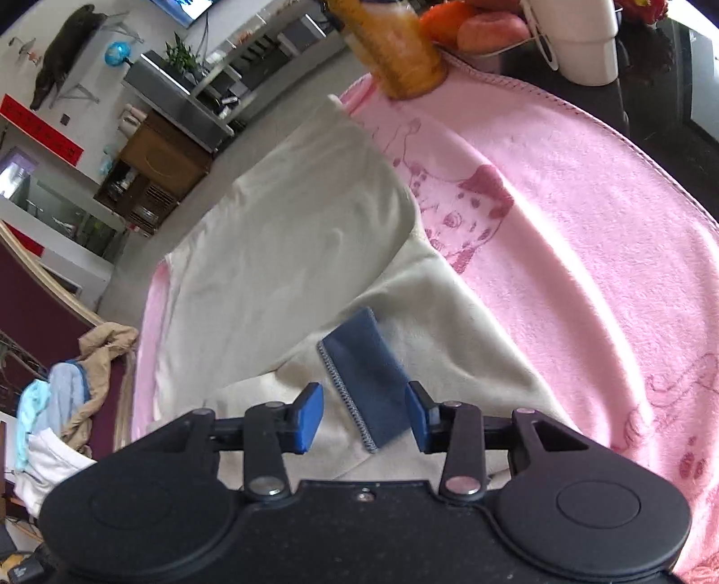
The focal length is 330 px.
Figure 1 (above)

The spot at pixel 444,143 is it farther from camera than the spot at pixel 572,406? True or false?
true
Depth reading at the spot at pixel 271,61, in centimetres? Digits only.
163.9
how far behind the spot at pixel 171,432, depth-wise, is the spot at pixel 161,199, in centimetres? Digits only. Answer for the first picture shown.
193.0
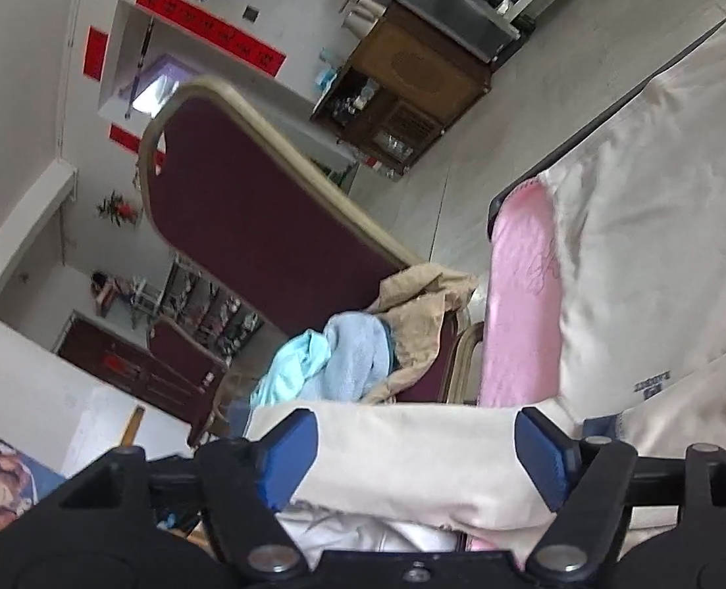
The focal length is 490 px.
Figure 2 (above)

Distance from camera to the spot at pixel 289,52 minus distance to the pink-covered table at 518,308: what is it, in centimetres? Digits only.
212.1
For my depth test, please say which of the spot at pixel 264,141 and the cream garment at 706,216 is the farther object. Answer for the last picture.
spot at pixel 264,141
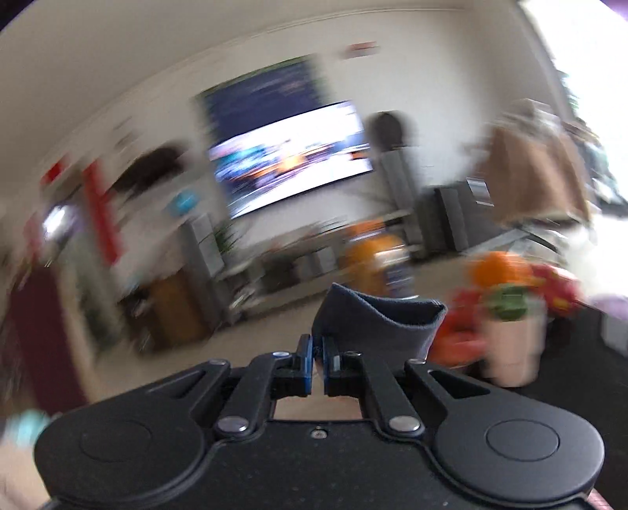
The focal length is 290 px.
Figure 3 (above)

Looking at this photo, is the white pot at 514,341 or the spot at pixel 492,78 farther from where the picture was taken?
spot at pixel 492,78
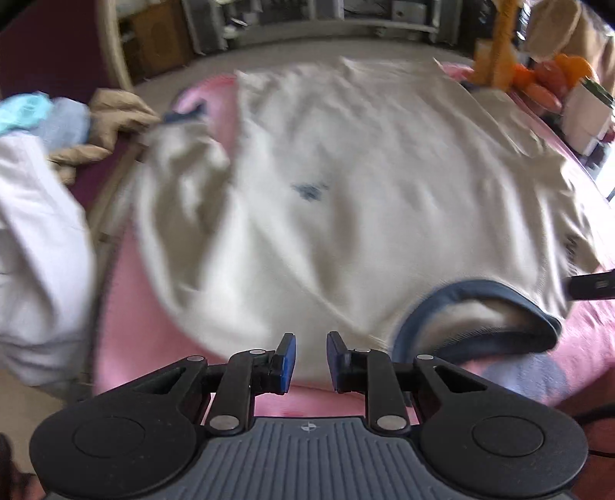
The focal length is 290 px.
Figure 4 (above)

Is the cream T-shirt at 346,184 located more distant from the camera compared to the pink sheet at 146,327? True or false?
true
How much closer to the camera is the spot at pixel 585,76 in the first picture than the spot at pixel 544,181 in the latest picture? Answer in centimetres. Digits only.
3.8
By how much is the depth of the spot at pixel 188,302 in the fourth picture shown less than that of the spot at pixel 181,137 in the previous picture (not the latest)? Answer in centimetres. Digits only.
208.9
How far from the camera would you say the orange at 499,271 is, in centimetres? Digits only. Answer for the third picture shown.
43.2
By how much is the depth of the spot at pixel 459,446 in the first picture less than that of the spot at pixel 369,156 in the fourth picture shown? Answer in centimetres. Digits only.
19.2
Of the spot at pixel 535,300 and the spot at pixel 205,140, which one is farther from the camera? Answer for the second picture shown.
spot at pixel 205,140
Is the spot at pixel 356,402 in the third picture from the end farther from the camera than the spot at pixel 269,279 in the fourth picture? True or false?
true
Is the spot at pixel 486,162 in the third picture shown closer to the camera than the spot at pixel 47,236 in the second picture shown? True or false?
true
